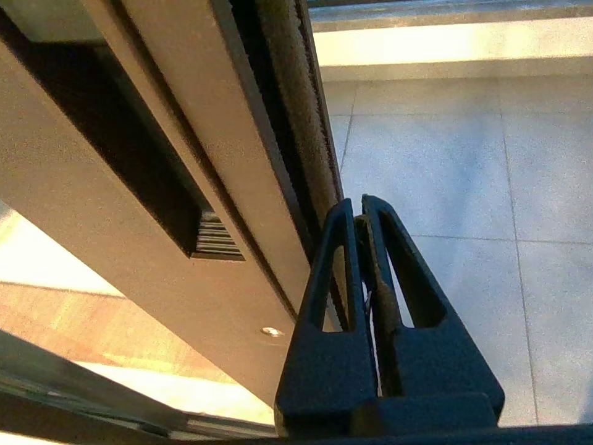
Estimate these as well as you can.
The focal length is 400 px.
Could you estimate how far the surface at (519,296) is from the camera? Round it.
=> 104 centimetres
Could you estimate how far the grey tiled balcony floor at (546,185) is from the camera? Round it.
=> 120 centimetres
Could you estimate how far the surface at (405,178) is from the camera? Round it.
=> 134 centimetres
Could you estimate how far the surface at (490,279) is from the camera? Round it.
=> 108 centimetres
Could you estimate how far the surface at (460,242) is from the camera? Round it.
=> 116 centimetres
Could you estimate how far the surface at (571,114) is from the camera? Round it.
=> 131 centimetres
